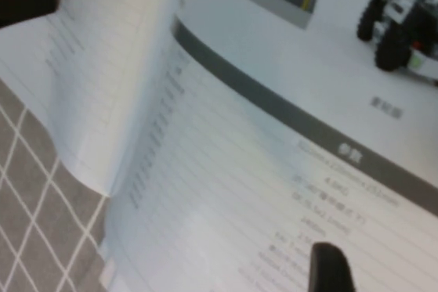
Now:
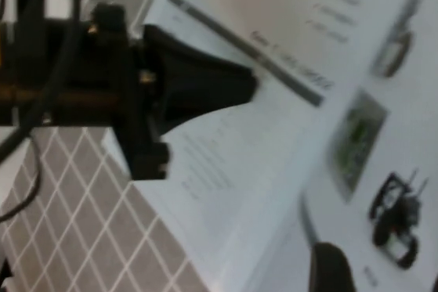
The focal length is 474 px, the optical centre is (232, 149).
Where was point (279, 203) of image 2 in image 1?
[146, 57]
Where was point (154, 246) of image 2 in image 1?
[27, 143]
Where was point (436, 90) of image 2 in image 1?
out of view
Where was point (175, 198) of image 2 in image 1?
[36, 77]
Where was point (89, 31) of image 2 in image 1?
out of view
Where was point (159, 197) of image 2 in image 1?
[21, 82]
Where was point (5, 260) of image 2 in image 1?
out of view
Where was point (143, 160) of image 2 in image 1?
out of view
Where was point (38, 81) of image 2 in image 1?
out of view
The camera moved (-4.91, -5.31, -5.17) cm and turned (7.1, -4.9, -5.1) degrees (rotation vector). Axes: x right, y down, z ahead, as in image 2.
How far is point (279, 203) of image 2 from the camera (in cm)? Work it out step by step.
Match in image 1: (146, 57)
Lens distortion: small
Without the rotation = (146, 57) rotated by (-7.1, 4.9, 5.1) degrees = (194, 112)
Parallax in y = 112 - 203 = -91 px
Pixels from centre = 112 - 149 = -37 px
Depth = (focal length × move down - pixels from centre × move ahead) / parallax = (474 × (-5.31) - (-37) × (-5.17)) / (-91) = (-2516.94 - 191.29) / (-91) = -2708.23 / (-91) = 29.8 cm
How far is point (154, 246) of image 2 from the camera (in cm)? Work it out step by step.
Match in image 1: (27, 143)
Lens distortion: small
Without the rotation = (27, 143) rotated by (-7.1, 4.9, 5.1) degrees = (72, 185)
Parallax in x = 72 - 154 = -82 px
Pixels from centre = 72 - 232 = -160 px
Depth = (focal length × move right - pixels from centre × move ahead) / parallax = (474 × (-4.91) - (-160) × (-5.17)) / (-82) = (-2327.34 - 827.2) / (-82) = -3154.54 / (-82) = 38.5 cm
